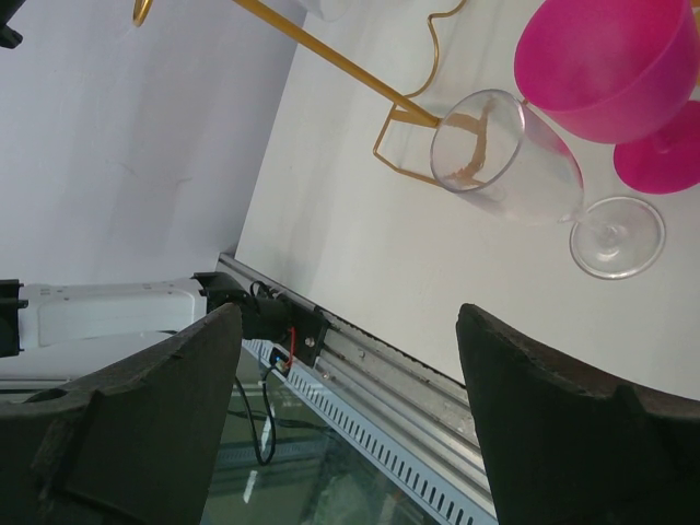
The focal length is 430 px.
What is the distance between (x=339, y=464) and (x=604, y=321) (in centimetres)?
35.5

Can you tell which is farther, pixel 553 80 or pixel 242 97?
pixel 242 97

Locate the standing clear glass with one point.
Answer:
(503, 162)

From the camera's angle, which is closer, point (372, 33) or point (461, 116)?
point (461, 116)

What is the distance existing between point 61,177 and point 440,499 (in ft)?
2.446

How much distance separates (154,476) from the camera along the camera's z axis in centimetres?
8.3

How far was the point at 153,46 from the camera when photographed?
0.740 metres

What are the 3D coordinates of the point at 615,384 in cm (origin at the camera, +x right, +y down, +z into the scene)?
(5.0, 2.3, 8.1)

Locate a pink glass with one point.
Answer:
[613, 60]

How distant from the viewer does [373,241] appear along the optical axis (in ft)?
1.836

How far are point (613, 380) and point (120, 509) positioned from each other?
94mm

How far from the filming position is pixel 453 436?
418 millimetres

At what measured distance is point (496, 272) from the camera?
42.0cm

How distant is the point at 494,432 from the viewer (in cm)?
11.1

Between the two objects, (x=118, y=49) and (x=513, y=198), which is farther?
(x=118, y=49)

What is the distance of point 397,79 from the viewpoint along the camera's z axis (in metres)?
0.587

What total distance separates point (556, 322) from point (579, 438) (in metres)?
0.328

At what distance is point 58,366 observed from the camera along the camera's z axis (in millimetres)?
776

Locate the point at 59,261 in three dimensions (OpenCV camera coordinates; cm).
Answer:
(-51.2, 0.0, 73.6)
